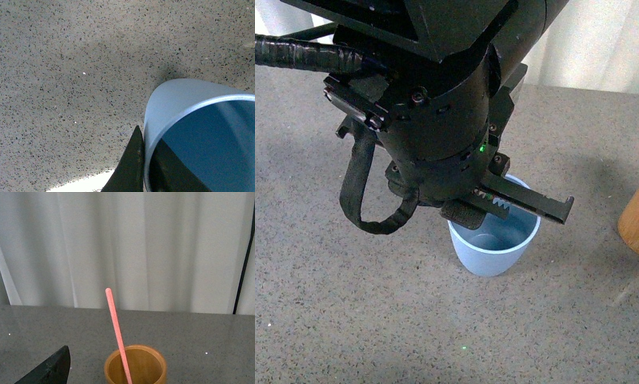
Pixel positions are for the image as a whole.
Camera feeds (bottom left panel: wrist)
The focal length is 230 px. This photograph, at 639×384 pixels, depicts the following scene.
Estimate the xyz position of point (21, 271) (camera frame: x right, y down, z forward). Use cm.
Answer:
(-28.9, -4.4, 64.1)

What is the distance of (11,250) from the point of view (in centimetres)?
60.8

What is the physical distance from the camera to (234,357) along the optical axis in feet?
1.508

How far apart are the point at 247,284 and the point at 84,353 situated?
43.5 cm

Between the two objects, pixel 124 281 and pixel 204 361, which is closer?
pixel 204 361

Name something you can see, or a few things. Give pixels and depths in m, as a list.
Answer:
- pink chopstick (118, 339): 0.304 m

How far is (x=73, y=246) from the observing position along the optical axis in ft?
1.889

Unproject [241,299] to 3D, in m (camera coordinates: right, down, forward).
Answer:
(0.306, 0.030, 0.596)

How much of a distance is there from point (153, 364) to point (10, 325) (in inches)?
17.72

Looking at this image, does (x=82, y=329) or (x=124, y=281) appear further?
(x=124, y=281)

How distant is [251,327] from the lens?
0.546m

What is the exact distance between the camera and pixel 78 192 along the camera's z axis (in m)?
0.518

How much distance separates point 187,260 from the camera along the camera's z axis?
585 millimetres

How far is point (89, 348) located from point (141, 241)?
0.895ft

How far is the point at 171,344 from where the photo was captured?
1.661 feet

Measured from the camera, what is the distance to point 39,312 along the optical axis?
2.143ft

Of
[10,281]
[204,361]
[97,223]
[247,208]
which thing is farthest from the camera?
[10,281]

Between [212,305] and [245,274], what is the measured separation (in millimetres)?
114
